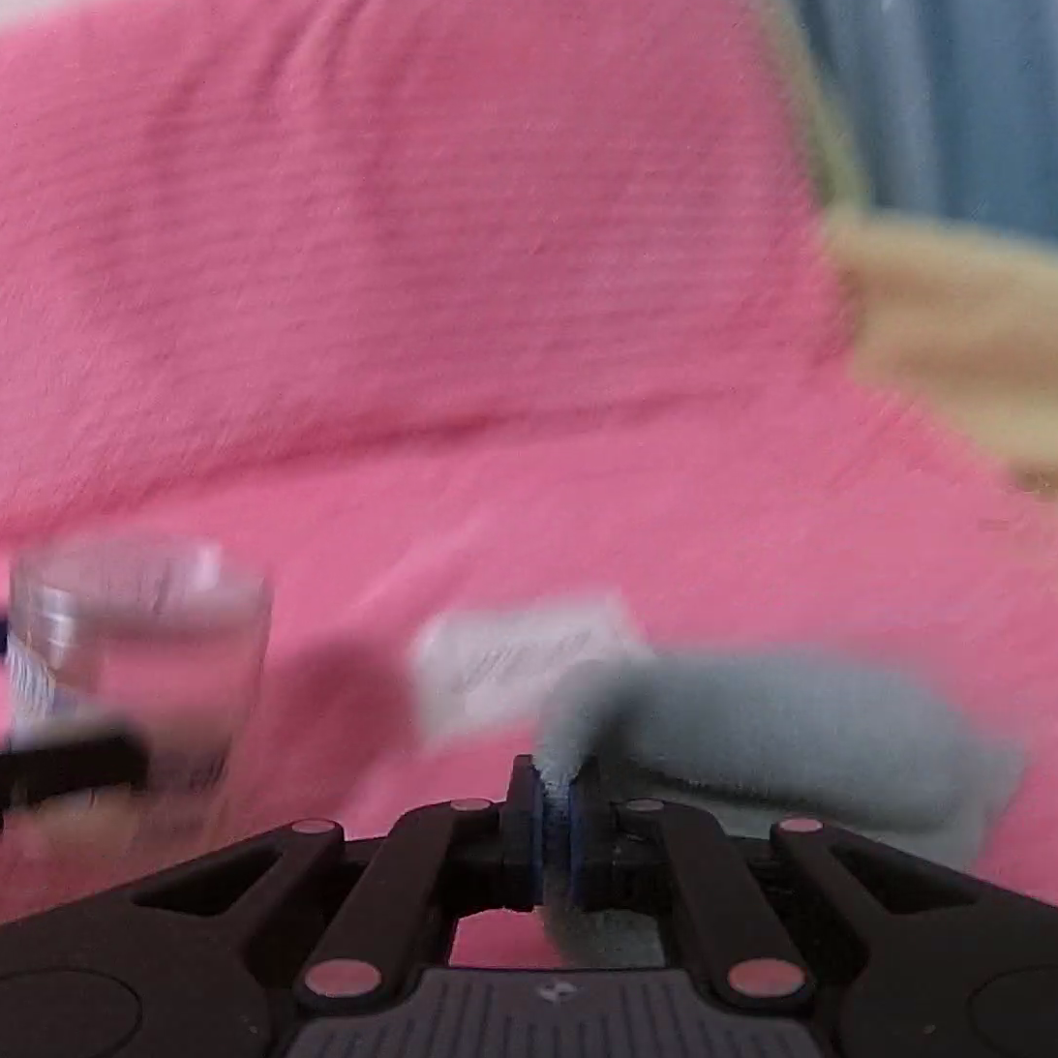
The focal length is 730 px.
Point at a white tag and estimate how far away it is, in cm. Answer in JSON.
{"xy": [523, 659], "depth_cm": 28.9}
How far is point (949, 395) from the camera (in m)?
0.440
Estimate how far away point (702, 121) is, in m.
0.459
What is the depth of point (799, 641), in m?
0.282
